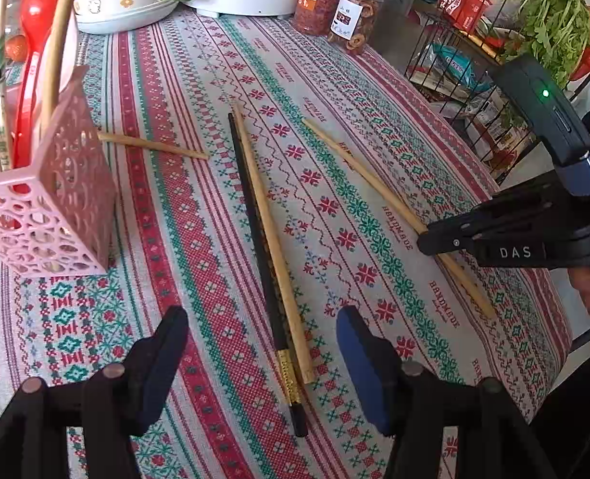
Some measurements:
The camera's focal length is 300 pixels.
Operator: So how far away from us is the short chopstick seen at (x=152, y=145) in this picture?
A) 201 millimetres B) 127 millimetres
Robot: A
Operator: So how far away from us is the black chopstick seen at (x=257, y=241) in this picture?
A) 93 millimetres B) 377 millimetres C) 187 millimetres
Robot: C
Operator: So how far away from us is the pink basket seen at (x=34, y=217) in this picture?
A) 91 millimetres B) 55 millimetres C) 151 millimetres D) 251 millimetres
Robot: A
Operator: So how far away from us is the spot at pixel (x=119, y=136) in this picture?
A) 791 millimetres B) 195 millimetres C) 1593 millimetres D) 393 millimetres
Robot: B
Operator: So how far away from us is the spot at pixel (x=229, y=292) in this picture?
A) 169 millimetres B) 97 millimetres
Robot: A
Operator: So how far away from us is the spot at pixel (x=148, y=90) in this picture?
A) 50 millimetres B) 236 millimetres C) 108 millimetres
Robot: B
